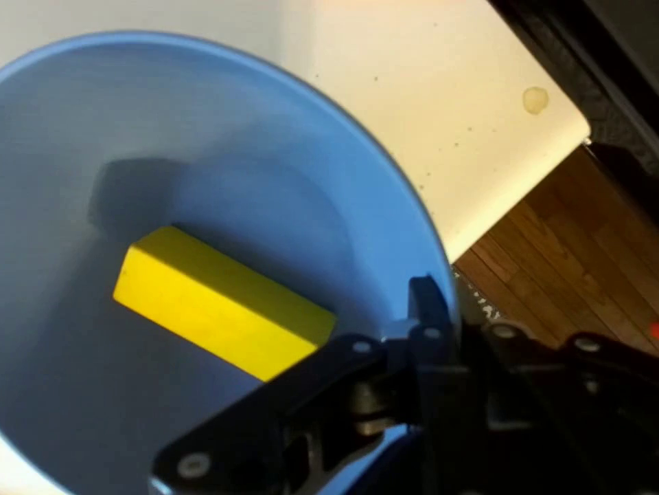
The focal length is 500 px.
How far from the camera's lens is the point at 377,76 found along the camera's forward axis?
24.4 centimetres

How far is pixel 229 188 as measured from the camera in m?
0.202

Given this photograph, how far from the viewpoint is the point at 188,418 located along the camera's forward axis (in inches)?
8.36

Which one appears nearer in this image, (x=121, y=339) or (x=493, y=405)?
(x=493, y=405)

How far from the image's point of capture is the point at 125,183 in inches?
7.73

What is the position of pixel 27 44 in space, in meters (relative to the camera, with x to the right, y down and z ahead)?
(-0.142, -0.095, 0.243)

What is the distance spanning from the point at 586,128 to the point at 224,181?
0.594 feet

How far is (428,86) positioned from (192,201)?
125 millimetres

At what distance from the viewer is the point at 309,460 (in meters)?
0.103

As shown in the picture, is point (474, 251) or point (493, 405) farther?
point (474, 251)

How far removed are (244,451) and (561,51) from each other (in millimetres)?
235

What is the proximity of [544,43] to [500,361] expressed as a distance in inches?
7.45

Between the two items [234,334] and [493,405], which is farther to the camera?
[234,334]

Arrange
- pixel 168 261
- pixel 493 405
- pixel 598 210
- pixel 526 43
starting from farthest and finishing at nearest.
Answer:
pixel 598 210, pixel 526 43, pixel 168 261, pixel 493 405

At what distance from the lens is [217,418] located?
0.097m

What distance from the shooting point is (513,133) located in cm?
24.9

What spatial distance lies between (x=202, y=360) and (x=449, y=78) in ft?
0.577

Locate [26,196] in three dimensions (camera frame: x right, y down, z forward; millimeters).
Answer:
(-103, -17, 177)

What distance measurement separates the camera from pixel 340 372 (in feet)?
0.359

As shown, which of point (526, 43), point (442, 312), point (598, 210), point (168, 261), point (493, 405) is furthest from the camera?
point (598, 210)

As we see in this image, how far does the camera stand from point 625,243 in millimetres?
1220

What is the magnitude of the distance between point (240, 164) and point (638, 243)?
1.303 m

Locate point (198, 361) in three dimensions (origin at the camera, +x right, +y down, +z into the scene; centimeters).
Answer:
(-5.8, 5.0, 22.4)
